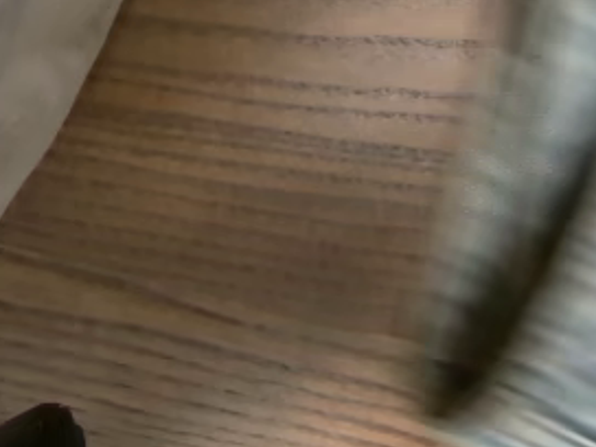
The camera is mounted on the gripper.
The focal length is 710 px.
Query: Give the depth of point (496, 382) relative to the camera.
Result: Approximately 21.3 cm
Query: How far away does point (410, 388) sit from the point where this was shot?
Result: Approximately 21.2 cm
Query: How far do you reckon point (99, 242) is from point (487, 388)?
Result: Approximately 11.9 cm
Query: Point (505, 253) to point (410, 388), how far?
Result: Approximately 4.9 cm
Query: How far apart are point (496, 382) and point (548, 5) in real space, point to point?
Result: Approximately 11.3 cm
